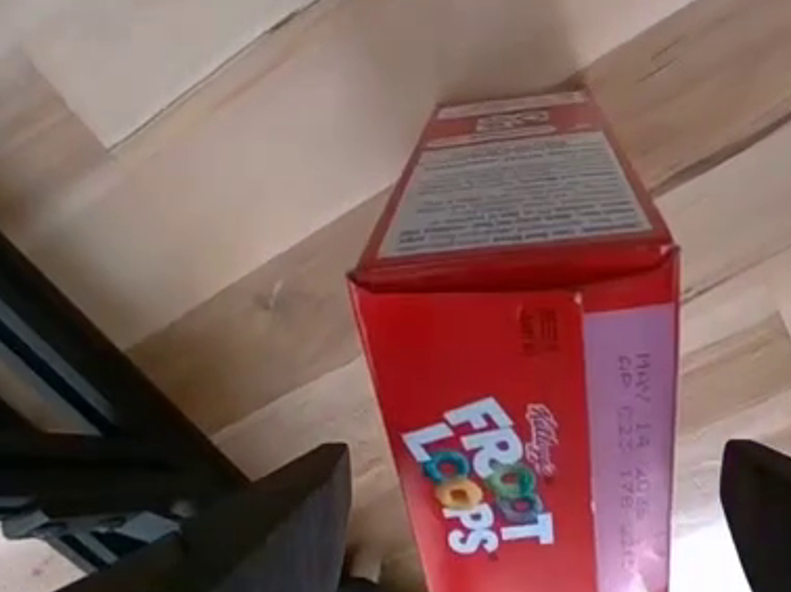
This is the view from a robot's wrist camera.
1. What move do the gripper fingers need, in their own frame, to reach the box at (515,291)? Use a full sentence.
The gripper-frame move from the fingertips to the box at (515,291) is 0.2 inches to the left, 1.3 inches up and 0.4 inches back.
